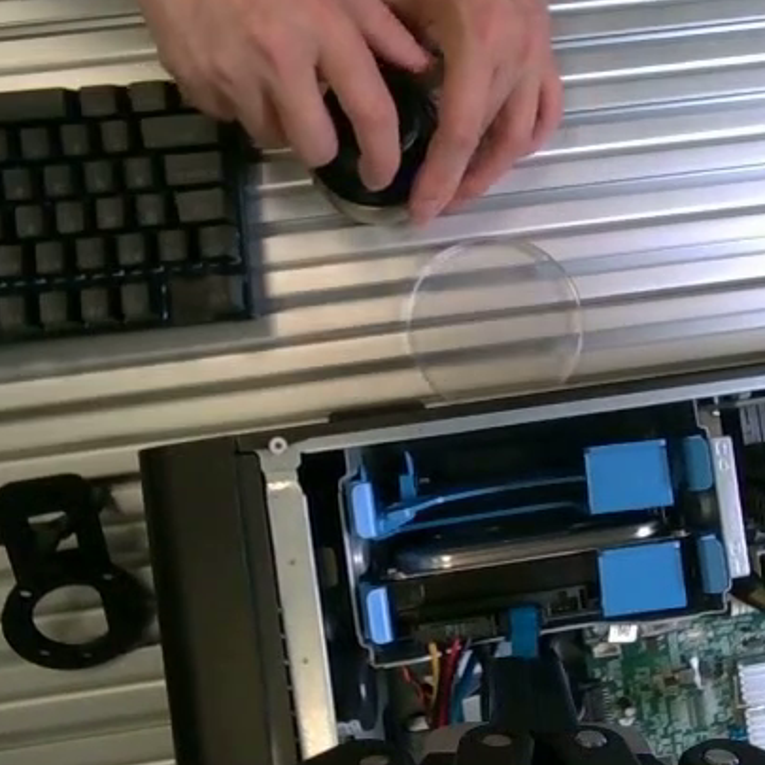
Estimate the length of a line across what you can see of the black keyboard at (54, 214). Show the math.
Actual span ≈ 11.7 cm
Endpoints: (44, 91), (65, 332)
Span in the image = √((65 - 44)² + (332 - 91)²) = 242 px
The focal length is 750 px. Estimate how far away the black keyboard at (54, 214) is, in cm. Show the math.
Depth = focal length · actual span / span in the image = 750 · 11.7 / 242 = 36.3 cm
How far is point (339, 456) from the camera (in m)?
0.231
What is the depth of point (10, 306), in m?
0.347
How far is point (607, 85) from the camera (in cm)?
40.8
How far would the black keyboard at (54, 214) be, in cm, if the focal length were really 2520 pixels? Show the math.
Depth = focal length · actual span / span in the image = 2520 · 11.7 / 242 = 121.8 cm
